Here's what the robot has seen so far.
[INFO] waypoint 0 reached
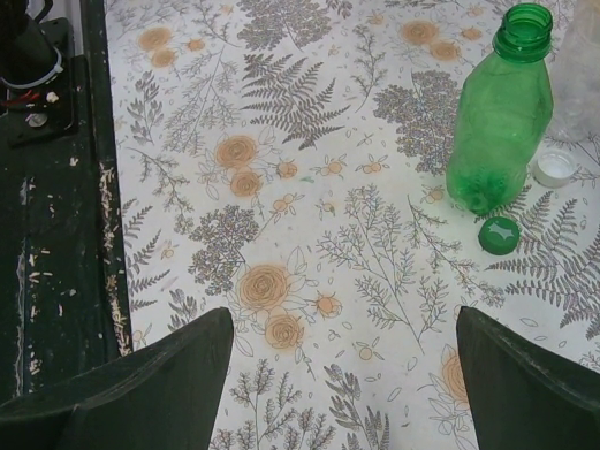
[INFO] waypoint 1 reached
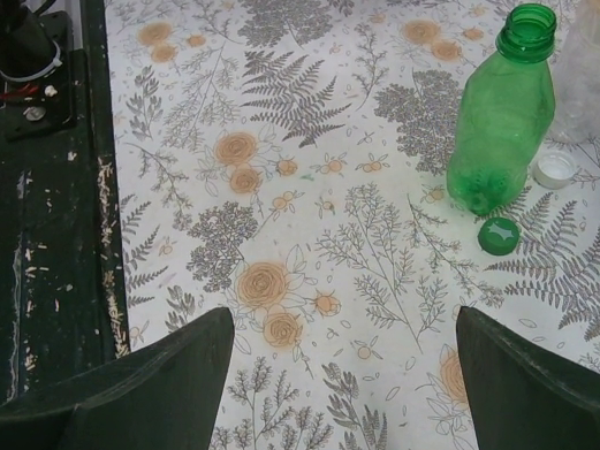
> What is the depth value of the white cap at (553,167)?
0.378 m
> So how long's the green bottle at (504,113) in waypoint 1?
0.149 m
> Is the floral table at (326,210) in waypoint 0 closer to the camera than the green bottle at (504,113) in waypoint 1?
no
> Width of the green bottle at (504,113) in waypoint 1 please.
0.058 m
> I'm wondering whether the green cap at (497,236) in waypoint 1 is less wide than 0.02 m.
no
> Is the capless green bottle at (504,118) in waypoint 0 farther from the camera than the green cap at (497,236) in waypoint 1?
no
